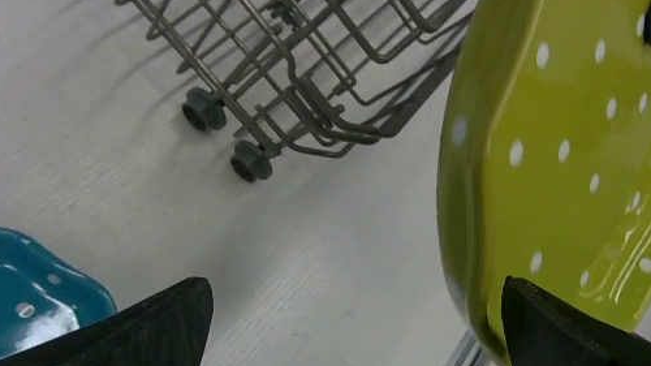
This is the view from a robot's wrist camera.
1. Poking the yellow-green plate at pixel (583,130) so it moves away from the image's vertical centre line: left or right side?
left
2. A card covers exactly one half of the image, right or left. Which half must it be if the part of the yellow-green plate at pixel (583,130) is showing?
left
